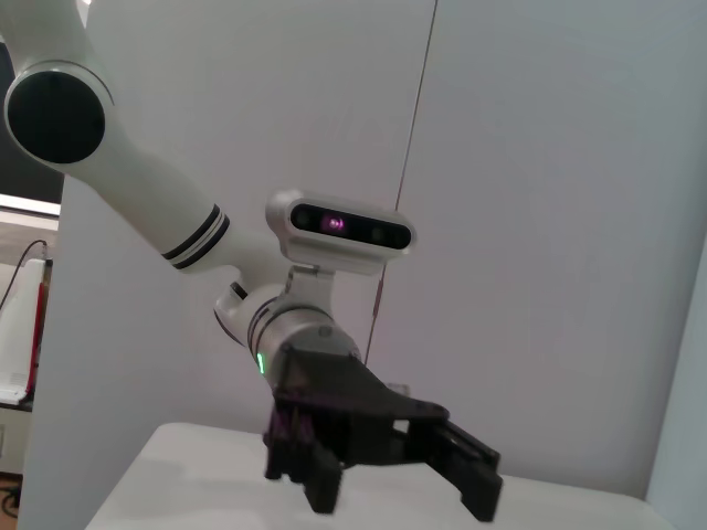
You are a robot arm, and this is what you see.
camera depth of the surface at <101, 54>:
67.3 centimetres.
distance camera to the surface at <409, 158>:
70.9 centimetres.
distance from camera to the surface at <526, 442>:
76.6 centimetres.
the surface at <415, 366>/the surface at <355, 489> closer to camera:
The surface at <355, 489>.
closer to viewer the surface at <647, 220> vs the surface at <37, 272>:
The surface at <647, 220>.
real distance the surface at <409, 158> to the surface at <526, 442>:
34.8 centimetres.
